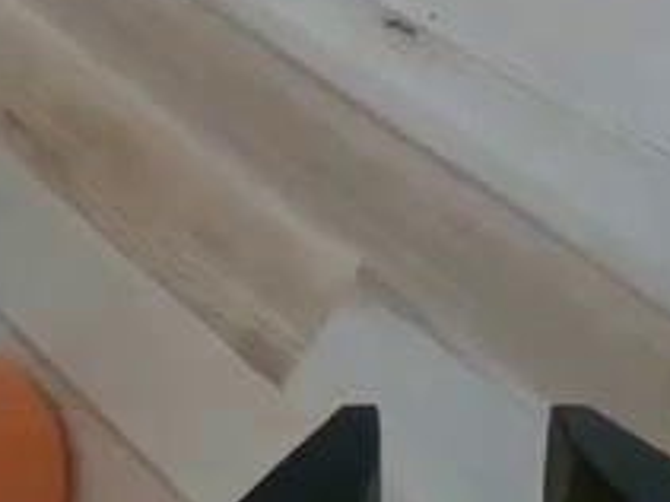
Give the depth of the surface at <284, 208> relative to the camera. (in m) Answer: 0.297 m
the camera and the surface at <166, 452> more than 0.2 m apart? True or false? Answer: true
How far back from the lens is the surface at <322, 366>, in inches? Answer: 11.2 in
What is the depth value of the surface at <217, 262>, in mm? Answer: 306 mm
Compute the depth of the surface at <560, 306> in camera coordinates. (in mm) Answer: 254 mm
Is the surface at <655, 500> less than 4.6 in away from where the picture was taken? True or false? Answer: true
